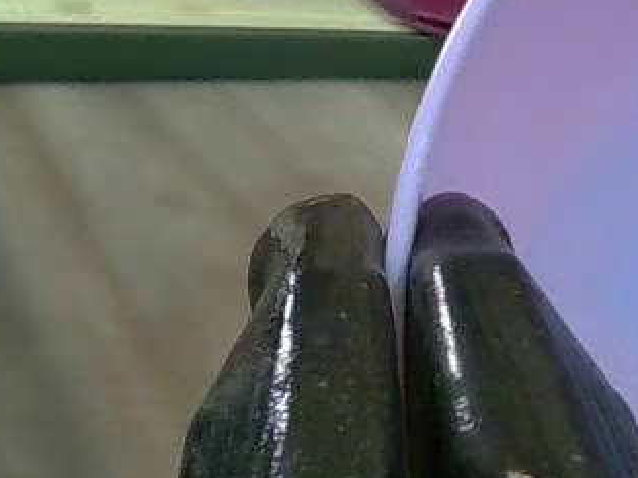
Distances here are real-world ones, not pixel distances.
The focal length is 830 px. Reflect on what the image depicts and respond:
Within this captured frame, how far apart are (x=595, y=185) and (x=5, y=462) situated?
0.487 ft

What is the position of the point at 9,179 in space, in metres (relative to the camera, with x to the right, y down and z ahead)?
(-0.101, -0.020, 0.278)

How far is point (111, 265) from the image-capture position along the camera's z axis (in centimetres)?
25.5

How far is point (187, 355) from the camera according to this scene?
231 mm

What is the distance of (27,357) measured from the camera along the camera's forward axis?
221 millimetres

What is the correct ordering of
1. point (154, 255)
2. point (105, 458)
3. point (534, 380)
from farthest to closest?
1. point (154, 255)
2. point (105, 458)
3. point (534, 380)

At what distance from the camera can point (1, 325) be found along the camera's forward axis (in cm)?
22.8

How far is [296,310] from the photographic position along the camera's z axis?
2.75 inches

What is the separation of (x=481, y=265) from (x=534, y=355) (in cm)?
1.1

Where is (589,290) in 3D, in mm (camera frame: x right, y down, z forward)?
(39, 7, 119)

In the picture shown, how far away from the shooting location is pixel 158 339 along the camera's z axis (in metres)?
0.234

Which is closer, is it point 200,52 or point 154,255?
point 154,255

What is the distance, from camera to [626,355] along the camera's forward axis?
122mm

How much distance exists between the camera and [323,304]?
0.230 ft

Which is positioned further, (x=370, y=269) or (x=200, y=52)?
(x=200, y=52)

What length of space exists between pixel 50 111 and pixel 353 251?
0.863 feet

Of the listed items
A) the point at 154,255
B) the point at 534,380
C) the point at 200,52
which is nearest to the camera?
the point at 534,380

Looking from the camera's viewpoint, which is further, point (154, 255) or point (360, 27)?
point (360, 27)

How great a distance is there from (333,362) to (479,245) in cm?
2.1

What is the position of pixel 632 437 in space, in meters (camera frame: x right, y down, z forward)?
(0.024, 0.015, 0.063)

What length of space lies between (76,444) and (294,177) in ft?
0.453

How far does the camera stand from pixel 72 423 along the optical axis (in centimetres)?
20.7
